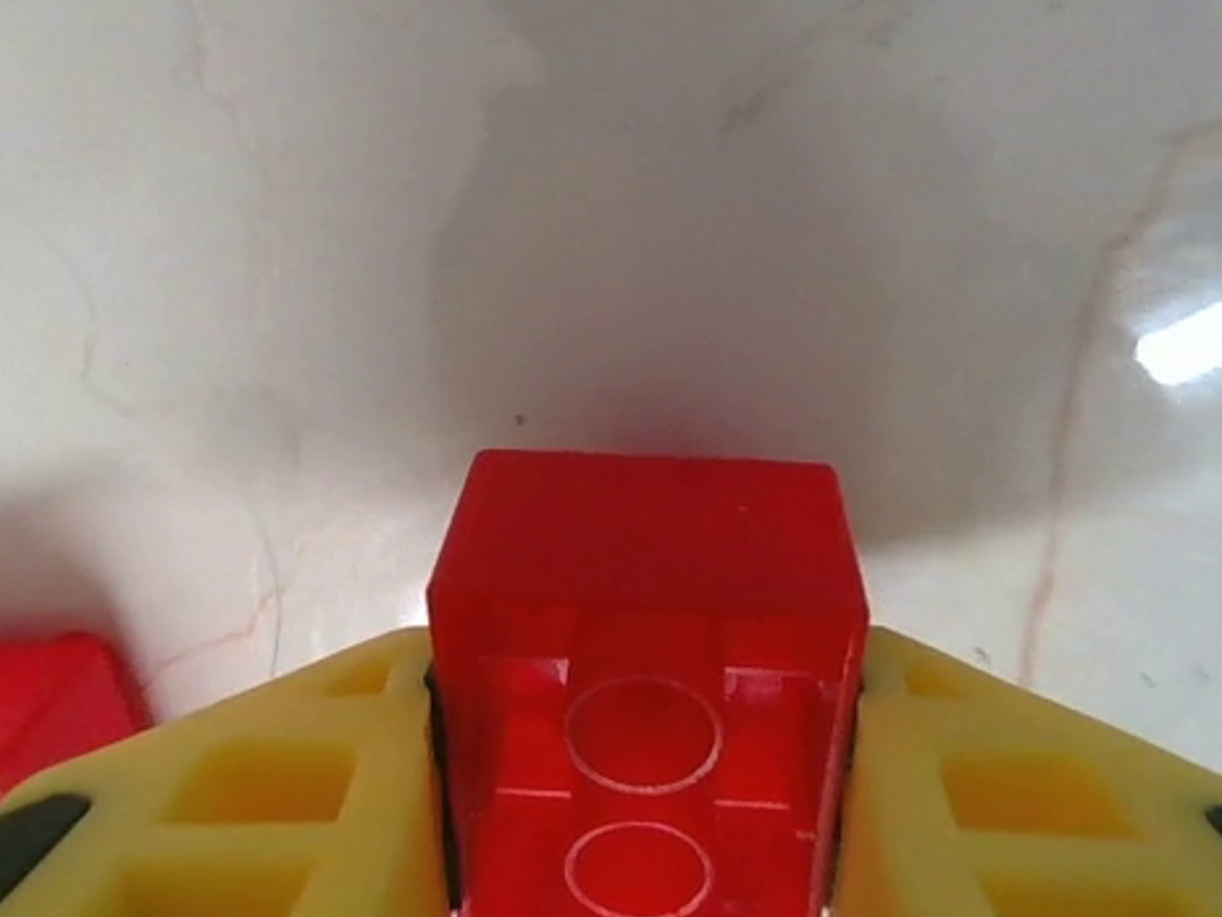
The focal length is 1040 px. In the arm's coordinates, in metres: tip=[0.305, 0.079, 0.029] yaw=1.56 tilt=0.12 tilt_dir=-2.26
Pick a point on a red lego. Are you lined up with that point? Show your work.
Red lego: at (647, 624)
Where the gripper would land: (643, 689)
Offset right in the picture ≈ 0.001 m
Offset up in the picture ≈ 0.018 m
Picture right, in the arm's axes = (cos(yaw), sin(yaw)) = (cos(1.56), sin(1.56)) = (0.011, 1.000)
Picture up, in the arm's axes = (-sin(yaw), cos(yaw)) = (-1.000, 0.011)
Move = offset right × picture right + offset up × picture up = 0.001 × (0.011, 1.000) + 0.018 × (-1.000, 0.011) = (-0.018, 0.001) m
Target = tip + move = (0.305, 0.079) + (-0.018, 0.001) = (0.287, 0.080) m
Distance to move = √((-0.018)² + 0.001²) = 0.018 m
Lined up (within 0.02 m)? 0.018 < 0.02, so yes
